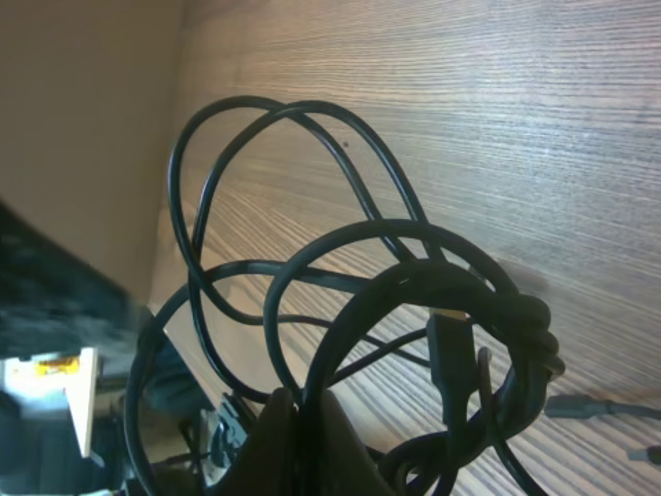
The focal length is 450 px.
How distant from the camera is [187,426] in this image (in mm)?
2509

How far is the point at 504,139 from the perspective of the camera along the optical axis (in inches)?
10.83

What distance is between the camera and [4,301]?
0.371 ft

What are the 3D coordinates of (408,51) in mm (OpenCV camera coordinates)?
(58, -148, 338)

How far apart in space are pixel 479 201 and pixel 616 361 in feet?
0.376

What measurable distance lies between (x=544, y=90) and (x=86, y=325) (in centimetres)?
25.7

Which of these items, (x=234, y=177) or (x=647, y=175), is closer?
(x=647, y=175)

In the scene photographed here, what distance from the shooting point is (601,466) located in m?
0.230

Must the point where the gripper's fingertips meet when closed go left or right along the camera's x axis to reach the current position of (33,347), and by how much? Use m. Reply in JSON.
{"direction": "left", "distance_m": 0.075}

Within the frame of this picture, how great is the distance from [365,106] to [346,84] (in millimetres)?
36

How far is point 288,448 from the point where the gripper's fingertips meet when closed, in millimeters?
26

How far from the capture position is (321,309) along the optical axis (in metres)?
0.414

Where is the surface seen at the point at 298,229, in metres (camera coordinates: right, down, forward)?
(-0.033, -0.019, 0.448)

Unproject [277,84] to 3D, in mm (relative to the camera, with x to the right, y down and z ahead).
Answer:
(-59, -179, 486)

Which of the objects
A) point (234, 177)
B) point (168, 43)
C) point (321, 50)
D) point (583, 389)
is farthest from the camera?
point (168, 43)

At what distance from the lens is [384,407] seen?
0.348 m

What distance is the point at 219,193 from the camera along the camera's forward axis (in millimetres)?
600

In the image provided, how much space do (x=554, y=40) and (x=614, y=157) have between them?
0.076 m

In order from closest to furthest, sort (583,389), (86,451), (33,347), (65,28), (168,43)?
(33,347) < (583,389) < (65,28) < (168,43) < (86,451)

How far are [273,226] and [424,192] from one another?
20.8cm

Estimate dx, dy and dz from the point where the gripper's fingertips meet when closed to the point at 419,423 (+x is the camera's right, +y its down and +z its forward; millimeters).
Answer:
(69, 91, 227)

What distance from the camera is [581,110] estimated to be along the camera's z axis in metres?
0.241

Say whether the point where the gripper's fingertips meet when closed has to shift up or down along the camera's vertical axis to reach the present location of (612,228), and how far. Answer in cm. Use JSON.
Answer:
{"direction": "up", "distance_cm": 4.5}

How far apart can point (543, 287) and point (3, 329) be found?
25.0 centimetres

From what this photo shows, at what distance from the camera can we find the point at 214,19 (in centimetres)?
63.1

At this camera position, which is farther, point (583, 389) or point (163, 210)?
point (163, 210)

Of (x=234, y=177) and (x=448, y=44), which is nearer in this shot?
(x=448, y=44)
